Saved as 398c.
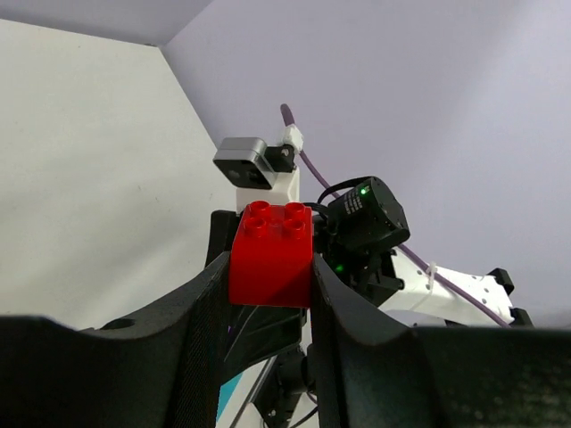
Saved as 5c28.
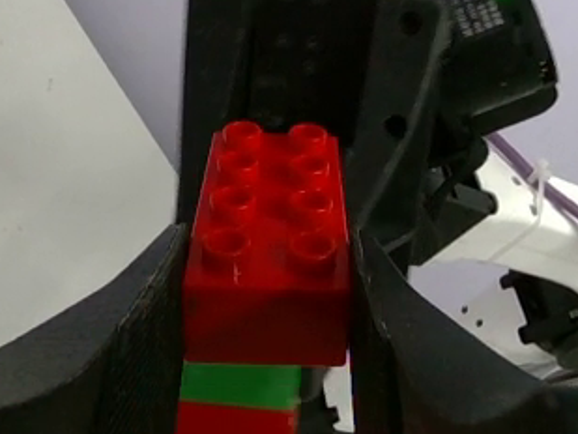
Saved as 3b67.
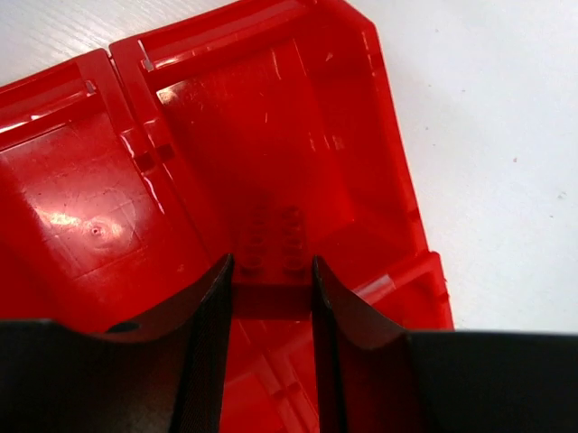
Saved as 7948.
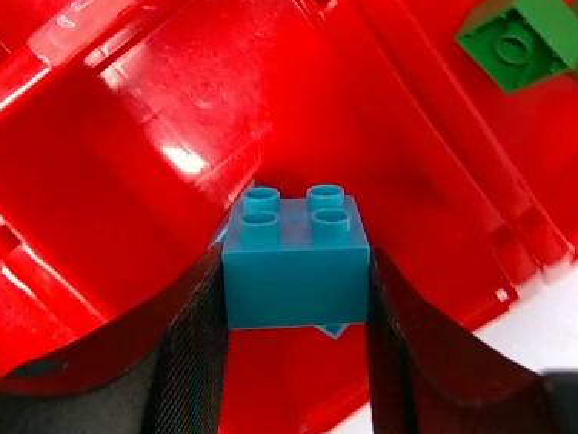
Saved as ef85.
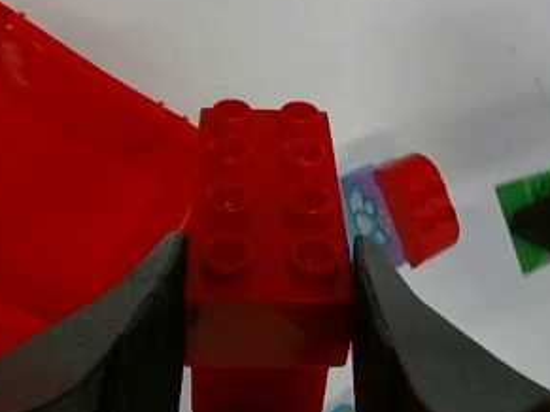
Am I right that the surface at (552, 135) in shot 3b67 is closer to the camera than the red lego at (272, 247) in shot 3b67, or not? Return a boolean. false
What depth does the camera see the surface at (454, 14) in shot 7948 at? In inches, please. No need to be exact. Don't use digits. nine inches
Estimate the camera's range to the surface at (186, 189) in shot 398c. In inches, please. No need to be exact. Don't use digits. twenty-seven inches
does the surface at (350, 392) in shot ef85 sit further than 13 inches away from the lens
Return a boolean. true
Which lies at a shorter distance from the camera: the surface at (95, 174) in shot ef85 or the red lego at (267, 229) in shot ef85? the red lego at (267, 229) in shot ef85
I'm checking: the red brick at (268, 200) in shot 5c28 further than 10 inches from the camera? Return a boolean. false
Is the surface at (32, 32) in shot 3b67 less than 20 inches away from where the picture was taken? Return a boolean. true
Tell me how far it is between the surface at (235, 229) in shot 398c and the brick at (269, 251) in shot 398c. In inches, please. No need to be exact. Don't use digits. six inches
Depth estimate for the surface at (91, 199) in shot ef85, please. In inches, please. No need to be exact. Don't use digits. sixteen inches
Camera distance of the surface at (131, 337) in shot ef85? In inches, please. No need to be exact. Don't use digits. four inches
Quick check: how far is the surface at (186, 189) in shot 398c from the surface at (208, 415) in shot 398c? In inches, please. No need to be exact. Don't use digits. twenty-four inches
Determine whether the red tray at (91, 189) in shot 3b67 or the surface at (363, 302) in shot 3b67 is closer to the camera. the surface at (363, 302) in shot 3b67
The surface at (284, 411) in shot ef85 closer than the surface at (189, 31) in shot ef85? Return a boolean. true
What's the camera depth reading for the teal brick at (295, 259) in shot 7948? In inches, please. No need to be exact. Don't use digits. five inches
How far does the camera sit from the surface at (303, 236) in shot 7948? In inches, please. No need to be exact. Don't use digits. five inches
